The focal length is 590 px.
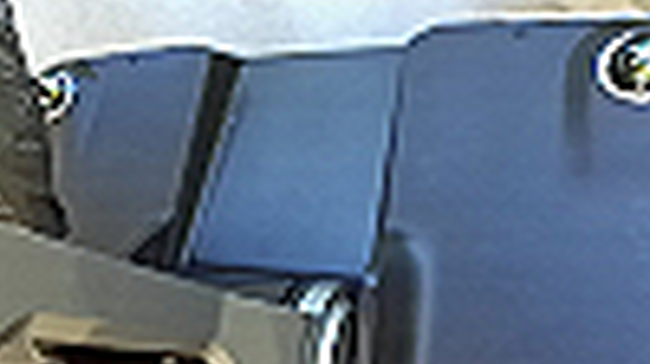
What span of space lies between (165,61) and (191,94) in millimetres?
52

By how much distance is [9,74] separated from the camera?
0.309m

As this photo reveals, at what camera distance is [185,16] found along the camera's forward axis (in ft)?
3.090

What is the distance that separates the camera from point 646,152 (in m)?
0.413

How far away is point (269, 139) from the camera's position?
0.556 m

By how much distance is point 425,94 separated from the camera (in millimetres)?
488

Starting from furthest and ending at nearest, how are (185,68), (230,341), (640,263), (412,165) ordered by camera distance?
(185,68) > (412,165) > (640,263) > (230,341)

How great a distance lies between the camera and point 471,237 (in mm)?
427

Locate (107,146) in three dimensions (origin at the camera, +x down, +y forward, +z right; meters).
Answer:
(-0.036, 0.597, -0.221)

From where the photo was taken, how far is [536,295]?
15.76 inches

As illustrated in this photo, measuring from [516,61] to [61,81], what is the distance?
1.545 ft

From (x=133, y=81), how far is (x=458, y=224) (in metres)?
0.373

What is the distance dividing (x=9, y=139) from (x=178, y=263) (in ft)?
0.819

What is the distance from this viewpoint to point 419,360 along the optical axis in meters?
0.398

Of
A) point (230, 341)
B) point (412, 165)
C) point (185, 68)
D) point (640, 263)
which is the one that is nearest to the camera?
point (230, 341)

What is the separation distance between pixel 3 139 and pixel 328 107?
299 mm

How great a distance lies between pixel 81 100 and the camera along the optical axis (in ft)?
2.062

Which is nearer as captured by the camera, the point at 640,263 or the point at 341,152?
the point at 640,263

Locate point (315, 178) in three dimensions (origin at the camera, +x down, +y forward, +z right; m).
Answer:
(-0.002, 0.513, -0.009)

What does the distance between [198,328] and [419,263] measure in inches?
7.97

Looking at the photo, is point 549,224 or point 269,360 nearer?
point 269,360

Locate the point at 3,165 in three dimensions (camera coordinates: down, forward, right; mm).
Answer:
(-8, 296, -163)

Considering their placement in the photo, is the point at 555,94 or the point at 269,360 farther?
the point at 555,94
